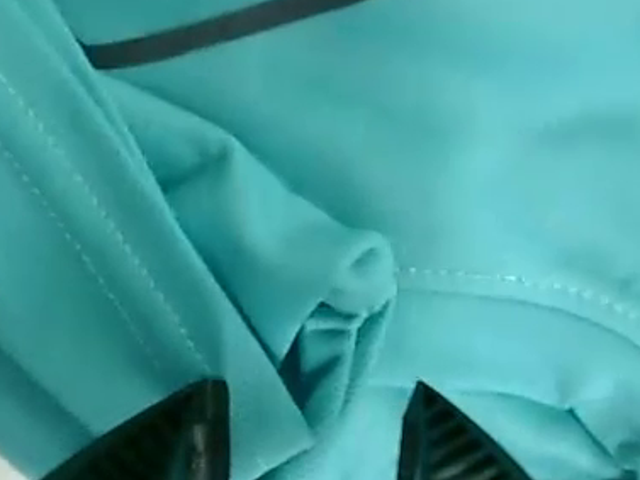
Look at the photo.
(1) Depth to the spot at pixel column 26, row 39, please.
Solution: Approx. 11.7 cm
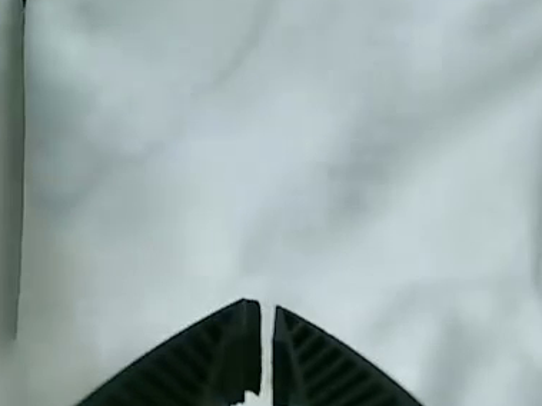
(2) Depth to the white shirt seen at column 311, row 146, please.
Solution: Approx. 19.8 cm
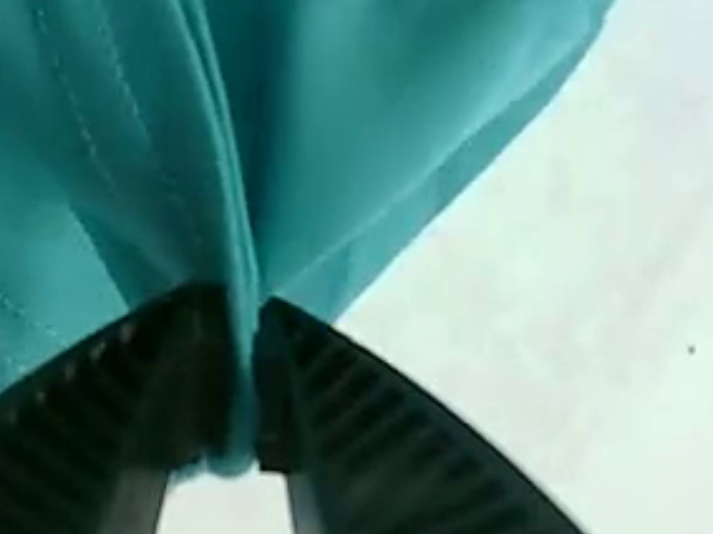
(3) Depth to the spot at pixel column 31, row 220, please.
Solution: Approx. 15.0 cm
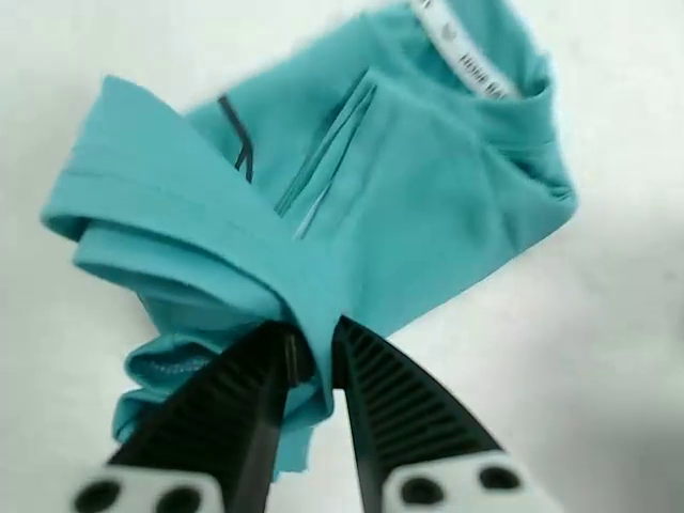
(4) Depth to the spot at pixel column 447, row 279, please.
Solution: Approx. 21.1 cm
